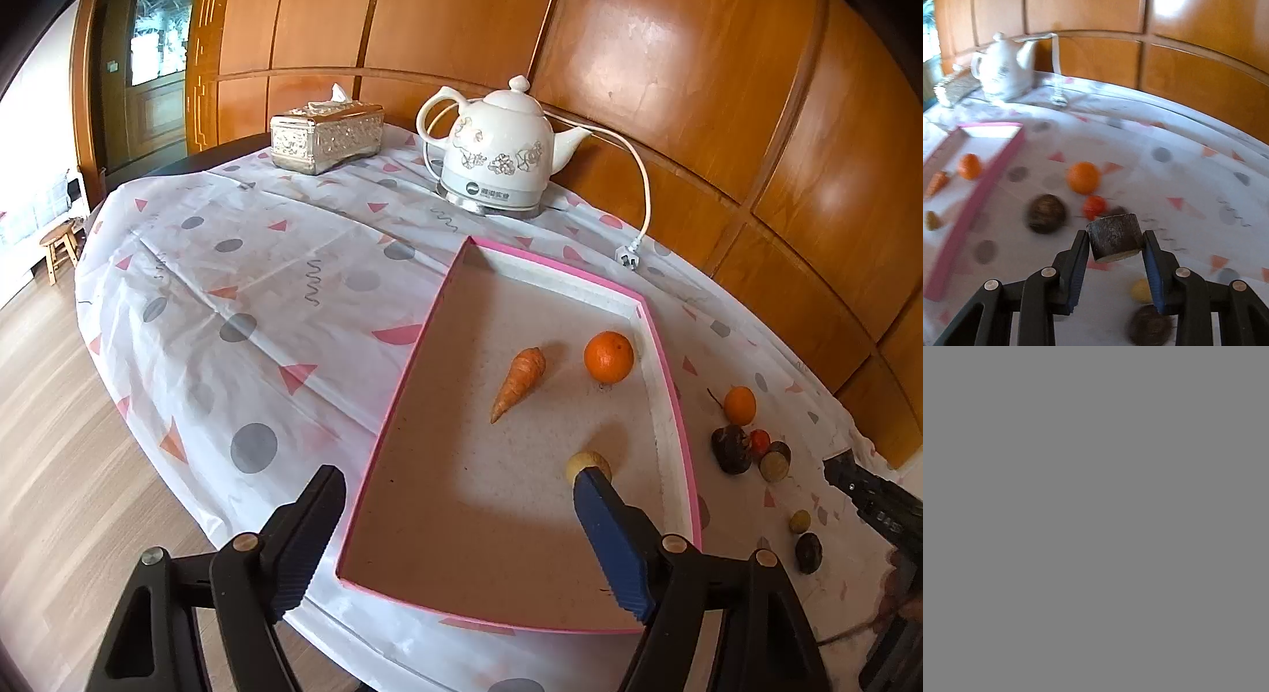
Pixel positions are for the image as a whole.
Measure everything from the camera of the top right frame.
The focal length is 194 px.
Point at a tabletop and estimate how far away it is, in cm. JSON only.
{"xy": [1198, 185], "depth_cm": 26.6}
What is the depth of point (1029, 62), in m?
0.388
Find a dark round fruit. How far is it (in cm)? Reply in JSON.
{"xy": [1151, 331], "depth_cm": 12.8}
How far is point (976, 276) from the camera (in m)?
0.156
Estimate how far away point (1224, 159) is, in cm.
26.8
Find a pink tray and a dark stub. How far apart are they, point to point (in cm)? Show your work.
Pink tray: pixel (971, 197), depth ≈ 19.2 cm
Dark stub: pixel (1113, 237), depth ≈ 10.7 cm
Difference across the image ≈ 17.7 cm
Depth difference = 19.2 − 10.7 = 8.5 cm
Straight-line distance = √(difference across the image² + depth difference²) = √(17.7² + 8.5²) = 19.6 cm
